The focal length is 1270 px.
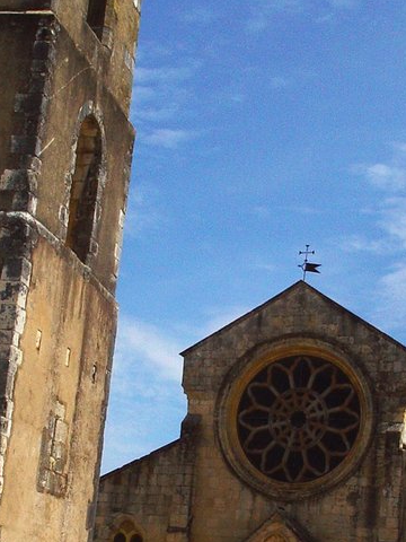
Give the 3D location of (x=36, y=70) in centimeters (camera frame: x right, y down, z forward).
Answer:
(-190, -228, 1465)

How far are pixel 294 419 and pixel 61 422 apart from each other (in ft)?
46.4

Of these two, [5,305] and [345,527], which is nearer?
[5,305]

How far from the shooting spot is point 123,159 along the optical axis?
1756 centimetres

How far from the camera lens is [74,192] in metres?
16.5

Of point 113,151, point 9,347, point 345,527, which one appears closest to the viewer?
point 9,347

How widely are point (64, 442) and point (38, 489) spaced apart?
3.31 feet

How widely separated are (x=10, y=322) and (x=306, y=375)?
53.3 feet

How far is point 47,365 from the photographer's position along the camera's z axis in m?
14.8

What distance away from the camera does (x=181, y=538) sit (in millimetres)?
28516

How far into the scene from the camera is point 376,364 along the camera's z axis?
28438mm

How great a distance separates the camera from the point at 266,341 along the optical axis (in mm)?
29614

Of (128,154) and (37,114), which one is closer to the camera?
(37,114)

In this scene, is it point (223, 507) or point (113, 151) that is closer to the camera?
point (113, 151)

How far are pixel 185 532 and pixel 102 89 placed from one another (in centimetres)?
1442

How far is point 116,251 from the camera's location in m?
17.4

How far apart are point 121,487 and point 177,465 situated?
57.0 inches

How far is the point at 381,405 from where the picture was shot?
91.8 ft

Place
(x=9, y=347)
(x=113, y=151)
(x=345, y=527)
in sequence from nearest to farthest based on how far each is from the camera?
(x=9, y=347) → (x=113, y=151) → (x=345, y=527)

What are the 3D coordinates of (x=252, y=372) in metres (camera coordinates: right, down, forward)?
(1.15, 2.36, 29.61)

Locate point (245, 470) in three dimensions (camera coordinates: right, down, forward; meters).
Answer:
(0.96, 4.53, 28.78)

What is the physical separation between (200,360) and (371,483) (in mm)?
5207

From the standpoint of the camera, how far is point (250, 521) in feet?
93.1
